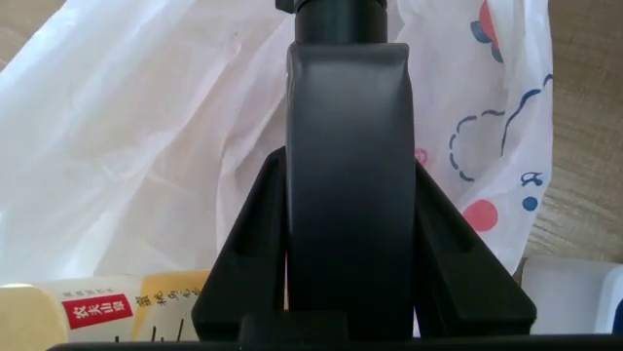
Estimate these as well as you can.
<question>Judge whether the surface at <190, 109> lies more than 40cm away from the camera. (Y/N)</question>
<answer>N</answer>
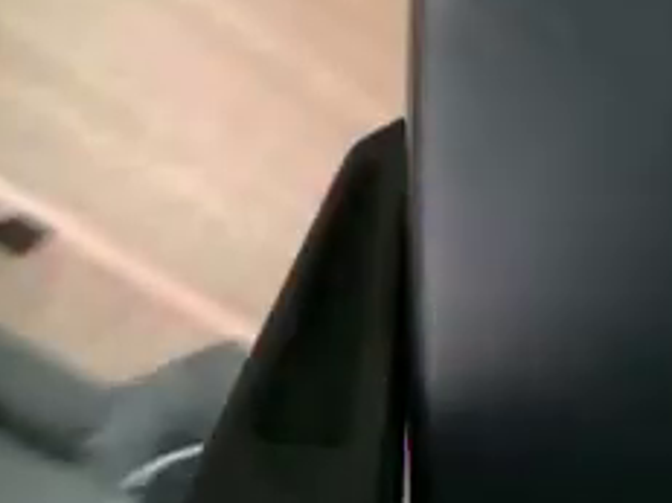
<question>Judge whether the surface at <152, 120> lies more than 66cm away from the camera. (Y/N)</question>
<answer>N</answer>
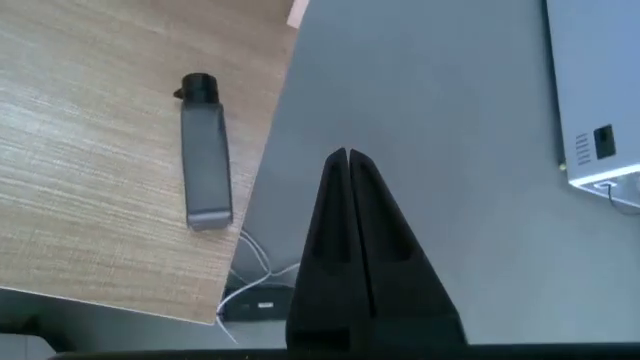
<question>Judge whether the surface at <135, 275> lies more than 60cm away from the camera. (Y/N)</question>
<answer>N</answer>
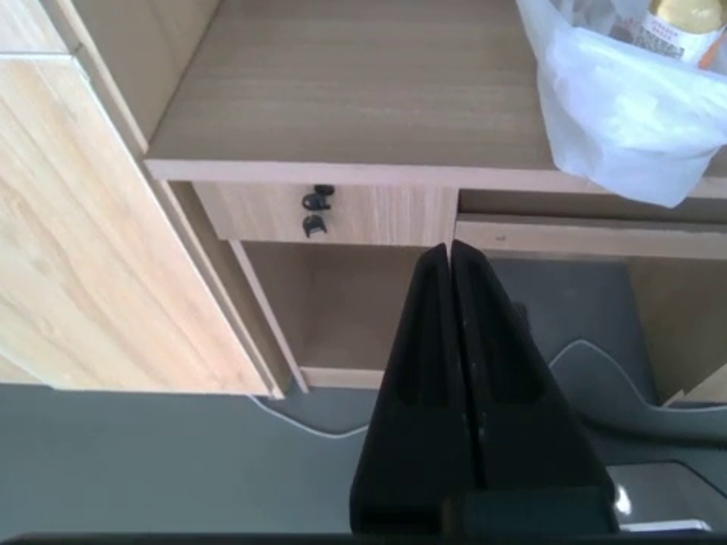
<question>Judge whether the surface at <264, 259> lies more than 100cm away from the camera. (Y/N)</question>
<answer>N</answer>
